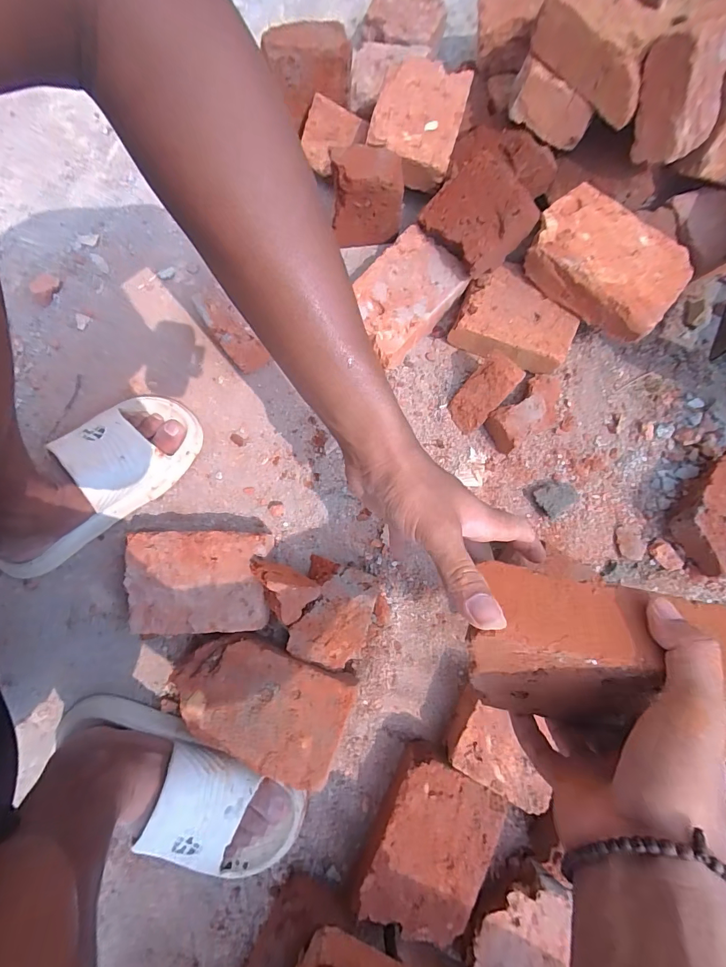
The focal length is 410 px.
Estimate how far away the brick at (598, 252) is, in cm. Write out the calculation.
Edge pixels: (542, 214), (673, 303)
Actual size ≈ 18.4 cm
Size in the image = √((673 - 542)² + (303 - 214)²) = 158 px
Depth = focal length · actual size / size in the image = 410 · 18.4 / 158 = 47.7 cm
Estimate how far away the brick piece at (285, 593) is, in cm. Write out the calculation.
Edge pixels: (251, 561), (306, 608)
Actual size ≈ 7.4 cm
Size in the image = √((306 - 251)² + (608 - 561)²) = 72 px
Depth = focal length · actual size / size in the image = 410 · 7.4 / 72 = 42.1 cm
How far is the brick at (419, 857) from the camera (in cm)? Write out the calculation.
Edge pixels: (431, 745), (361, 920)
Actual size ≈ 18.9 cm
Size in the image = √((431 - 361)² + (920 - 745)²) = 188 px
Depth = focal length · actual size / size in the image = 410 · 18.9 / 188 = 41.2 cm
